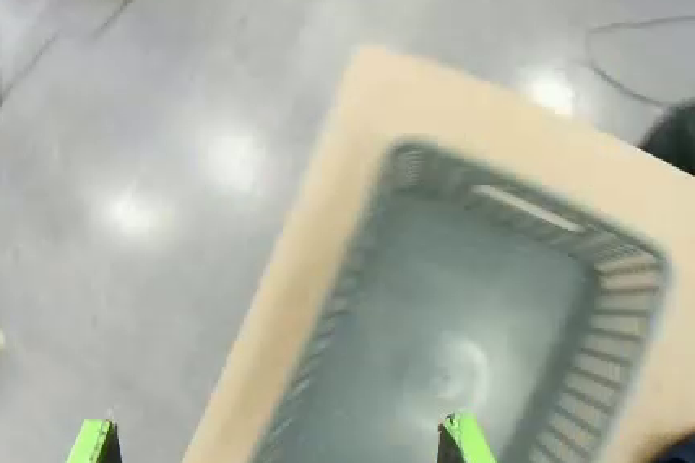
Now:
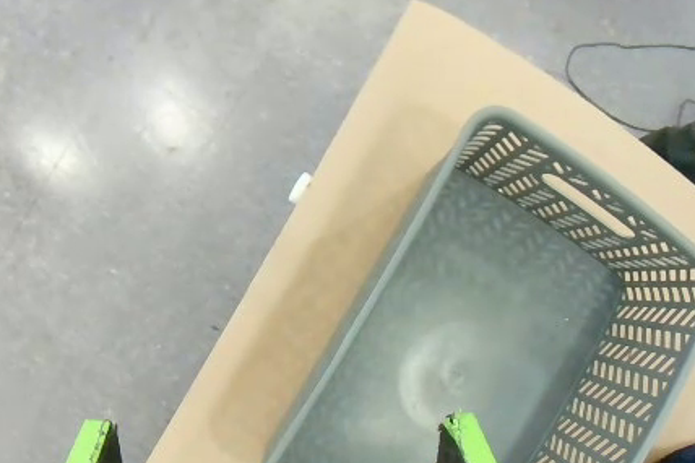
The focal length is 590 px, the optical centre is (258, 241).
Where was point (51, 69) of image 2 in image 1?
[100, 136]
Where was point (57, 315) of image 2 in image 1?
[133, 364]
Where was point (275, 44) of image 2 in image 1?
[304, 84]
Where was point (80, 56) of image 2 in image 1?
[125, 120]
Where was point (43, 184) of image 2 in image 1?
[106, 244]
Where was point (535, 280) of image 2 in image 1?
[506, 282]
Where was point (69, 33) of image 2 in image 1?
[112, 100]
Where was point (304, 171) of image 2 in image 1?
hidden
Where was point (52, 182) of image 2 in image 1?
[116, 239]
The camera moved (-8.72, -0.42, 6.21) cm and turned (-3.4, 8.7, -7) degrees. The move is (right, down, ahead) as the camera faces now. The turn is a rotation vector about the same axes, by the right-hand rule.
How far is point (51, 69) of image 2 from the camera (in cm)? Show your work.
In image 1: (100, 136)
Lens distortion: too large to triangulate
Estimated depth ≈ 134.5 cm
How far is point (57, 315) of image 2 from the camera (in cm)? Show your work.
In image 1: (133, 364)
Lens distortion: too large to triangulate
Estimated depth ≈ 132.0 cm
